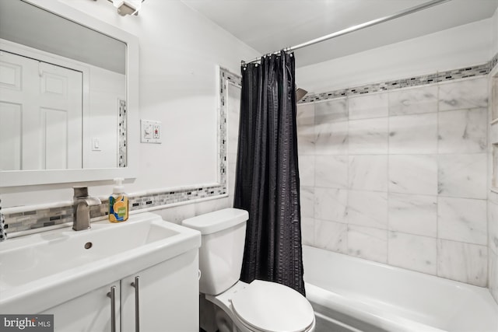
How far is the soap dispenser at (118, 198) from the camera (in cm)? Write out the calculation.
Edges: (118, 178), (118, 222)
True size ≈ 20.4 cm
Size in the image = 222 - 178 = 44 px
Focal length ≈ 230 px
Distance = focal length × true size / size in the image = 230 × 20.4 / 44 = 106.6 cm
